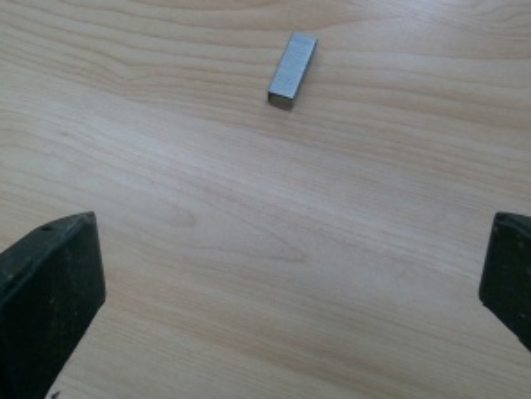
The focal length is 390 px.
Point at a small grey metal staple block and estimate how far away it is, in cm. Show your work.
Location: (294, 70)
Edges: (277, 65), (304, 75)
Span in pixels = sqrt((304 - 277)^2 + (75 - 65)^2) = 29 px
Physical span: about 1.3 cm
Depth = focal length * physical span / span in pixels = 390 * 1.3 / 29 = 17.5 cm
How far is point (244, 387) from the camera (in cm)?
14.3
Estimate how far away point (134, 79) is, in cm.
18.7
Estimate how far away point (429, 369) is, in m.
0.143
